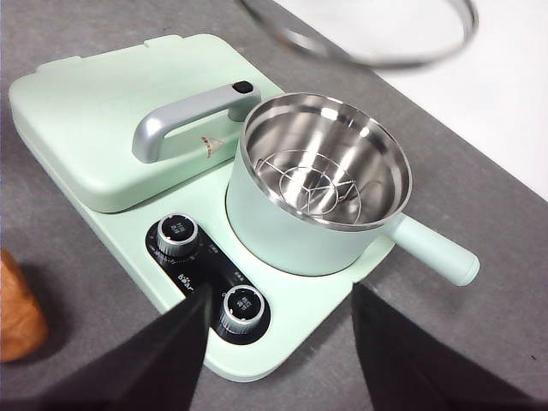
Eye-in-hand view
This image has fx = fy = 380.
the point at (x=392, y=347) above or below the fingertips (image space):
below
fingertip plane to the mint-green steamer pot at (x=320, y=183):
26 centimeters
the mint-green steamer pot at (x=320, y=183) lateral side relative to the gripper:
right
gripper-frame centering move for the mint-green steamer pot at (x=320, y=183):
4 centimeters to the right; 5 centimeters down
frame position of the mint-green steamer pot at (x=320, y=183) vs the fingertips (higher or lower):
higher
